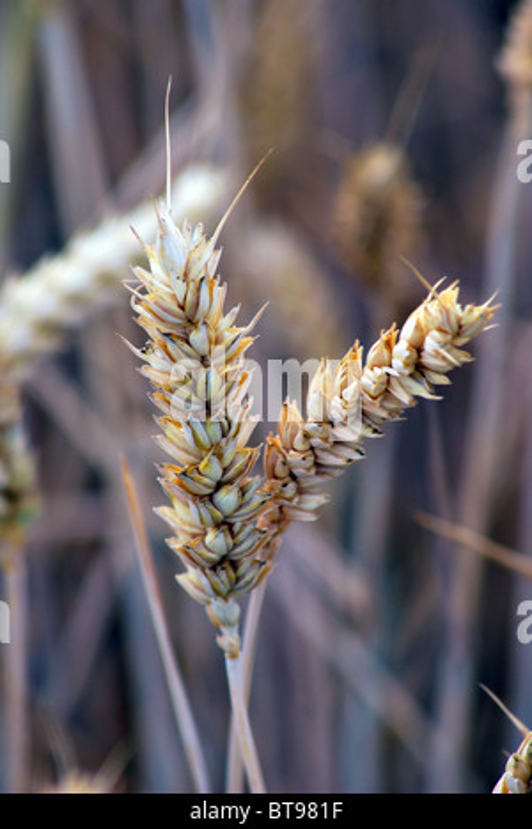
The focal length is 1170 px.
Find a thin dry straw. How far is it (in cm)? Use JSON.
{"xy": [165, 640], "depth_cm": 22.8}
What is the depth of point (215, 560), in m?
0.20
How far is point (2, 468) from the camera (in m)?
0.28
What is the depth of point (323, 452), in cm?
20.2
